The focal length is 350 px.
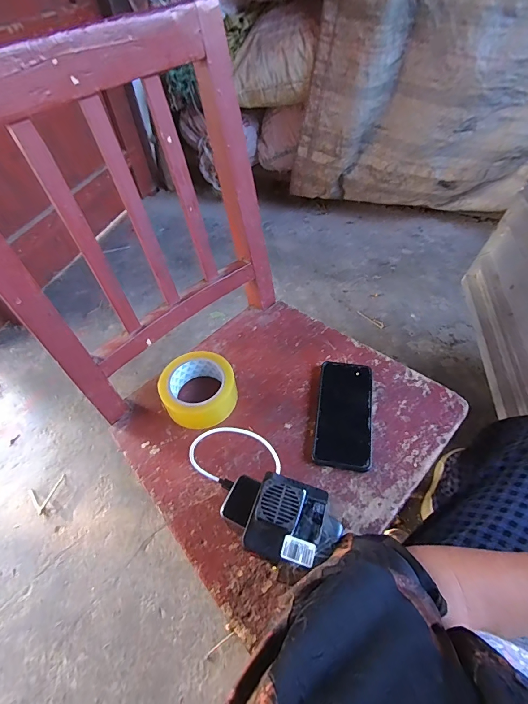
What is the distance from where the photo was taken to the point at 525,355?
0.73m

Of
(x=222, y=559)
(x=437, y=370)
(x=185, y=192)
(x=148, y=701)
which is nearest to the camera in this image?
(x=222, y=559)

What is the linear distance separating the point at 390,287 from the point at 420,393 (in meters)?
0.94

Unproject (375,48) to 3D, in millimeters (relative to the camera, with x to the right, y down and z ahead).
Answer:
(356, -967, 1127)

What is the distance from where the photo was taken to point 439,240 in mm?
1570

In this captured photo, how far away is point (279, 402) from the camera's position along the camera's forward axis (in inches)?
20.85

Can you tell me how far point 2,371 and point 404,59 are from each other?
5.620 feet

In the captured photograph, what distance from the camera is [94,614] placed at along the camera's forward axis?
764 millimetres

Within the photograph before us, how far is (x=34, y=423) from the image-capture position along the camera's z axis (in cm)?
106.9

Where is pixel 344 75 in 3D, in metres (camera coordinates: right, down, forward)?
(0.274, -0.947, 1.213)

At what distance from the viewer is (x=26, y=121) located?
328 millimetres

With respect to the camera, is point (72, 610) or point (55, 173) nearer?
point (55, 173)

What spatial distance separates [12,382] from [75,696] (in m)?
0.87

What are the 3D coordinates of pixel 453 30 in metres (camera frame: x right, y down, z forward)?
(0.575, -0.975, 1.073)

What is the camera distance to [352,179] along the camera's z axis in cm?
153.8

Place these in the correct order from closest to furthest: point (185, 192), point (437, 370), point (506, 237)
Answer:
point (185, 192) → point (506, 237) → point (437, 370)

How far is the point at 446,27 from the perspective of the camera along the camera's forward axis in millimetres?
1079

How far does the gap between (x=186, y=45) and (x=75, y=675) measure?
3.524 feet

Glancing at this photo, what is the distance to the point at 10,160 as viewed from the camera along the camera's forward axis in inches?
13.05

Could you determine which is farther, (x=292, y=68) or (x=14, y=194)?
(x=292, y=68)

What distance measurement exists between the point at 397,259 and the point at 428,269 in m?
0.13

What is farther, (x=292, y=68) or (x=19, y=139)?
(x=292, y=68)

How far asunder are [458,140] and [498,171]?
0.23 m
